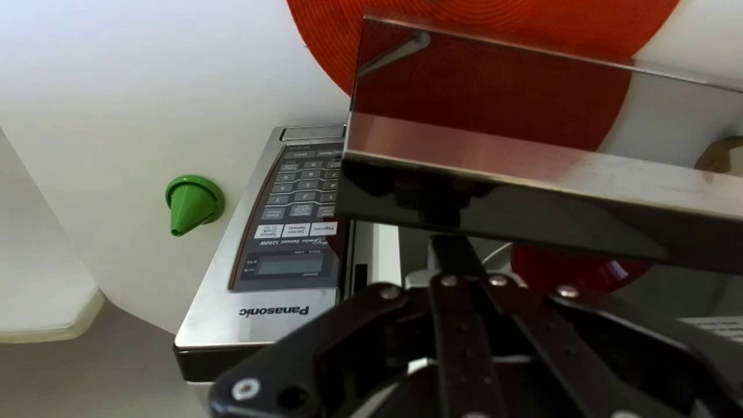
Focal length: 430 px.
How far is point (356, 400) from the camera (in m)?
0.109
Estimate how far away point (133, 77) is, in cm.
44.5
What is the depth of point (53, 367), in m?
0.762
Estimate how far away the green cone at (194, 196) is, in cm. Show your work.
Real size: about 6.2 cm
Edge pixels: (191, 175), (199, 226)
Size in pixels = sqrt((199 - 191)^2 + (226 - 175)^2) = 52 px
Depth = focal length * real size / size in pixels = 430 * 6.2 / 52 = 51.3 cm
